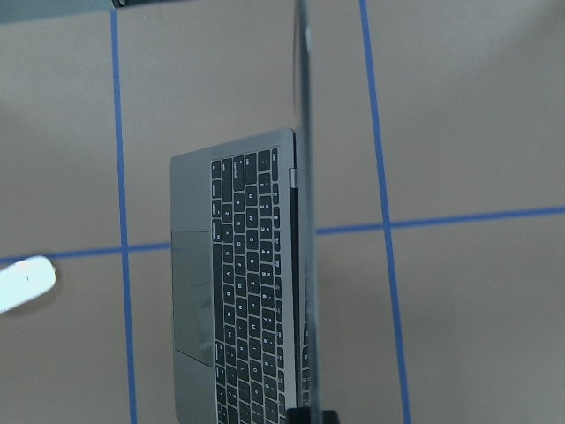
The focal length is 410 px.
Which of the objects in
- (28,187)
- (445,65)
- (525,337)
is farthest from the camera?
(28,187)

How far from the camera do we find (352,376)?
585mm

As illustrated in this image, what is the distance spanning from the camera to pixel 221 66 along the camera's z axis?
638 millimetres

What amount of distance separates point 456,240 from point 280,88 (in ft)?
1.128

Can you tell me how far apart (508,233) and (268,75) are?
0.421 meters

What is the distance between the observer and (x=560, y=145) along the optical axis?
1.917 feet

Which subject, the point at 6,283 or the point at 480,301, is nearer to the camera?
the point at 480,301

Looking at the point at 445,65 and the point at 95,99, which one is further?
the point at 95,99

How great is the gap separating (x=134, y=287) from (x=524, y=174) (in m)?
0.596

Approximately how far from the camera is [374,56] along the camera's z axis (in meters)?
0.617

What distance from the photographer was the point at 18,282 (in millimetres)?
625

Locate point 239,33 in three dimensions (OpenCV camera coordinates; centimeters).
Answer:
(-6.7, -28.2, 63.9)

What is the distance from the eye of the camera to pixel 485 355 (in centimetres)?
57.2

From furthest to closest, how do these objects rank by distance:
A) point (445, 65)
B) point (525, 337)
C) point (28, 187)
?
point (28, 187) → point (445, 65) → point (525, 337)

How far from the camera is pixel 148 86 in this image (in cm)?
64.6

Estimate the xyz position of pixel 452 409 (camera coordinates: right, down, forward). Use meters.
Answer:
(0.237, 0.274, 0.571)

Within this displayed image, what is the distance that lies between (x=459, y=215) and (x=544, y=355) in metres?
0.224

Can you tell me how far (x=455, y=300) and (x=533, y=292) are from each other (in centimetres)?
10.7

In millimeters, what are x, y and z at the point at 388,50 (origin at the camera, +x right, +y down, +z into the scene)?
(160, -245, 616)

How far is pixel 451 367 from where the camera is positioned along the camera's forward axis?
575 mm

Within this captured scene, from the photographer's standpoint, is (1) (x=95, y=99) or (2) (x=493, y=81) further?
(1) (x=95, y=99)

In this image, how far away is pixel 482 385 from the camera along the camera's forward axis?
0.570 metres

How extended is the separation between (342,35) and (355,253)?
1.086 feet
